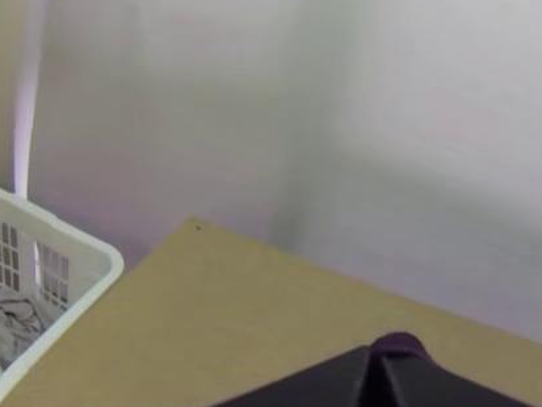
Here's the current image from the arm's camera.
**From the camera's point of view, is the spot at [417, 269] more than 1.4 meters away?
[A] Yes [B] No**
B

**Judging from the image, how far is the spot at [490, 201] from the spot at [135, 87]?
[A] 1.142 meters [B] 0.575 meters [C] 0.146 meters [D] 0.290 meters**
B

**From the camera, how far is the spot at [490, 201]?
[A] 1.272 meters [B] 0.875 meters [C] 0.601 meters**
C

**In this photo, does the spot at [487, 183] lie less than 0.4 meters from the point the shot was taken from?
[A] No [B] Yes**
A

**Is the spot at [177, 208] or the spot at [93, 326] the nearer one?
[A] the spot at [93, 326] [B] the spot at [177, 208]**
A

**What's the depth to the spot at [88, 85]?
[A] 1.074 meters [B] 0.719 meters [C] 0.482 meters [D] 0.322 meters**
B

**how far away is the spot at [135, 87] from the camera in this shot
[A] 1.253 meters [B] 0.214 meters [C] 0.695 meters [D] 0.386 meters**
C

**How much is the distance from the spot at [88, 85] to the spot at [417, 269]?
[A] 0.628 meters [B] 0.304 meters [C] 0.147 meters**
A

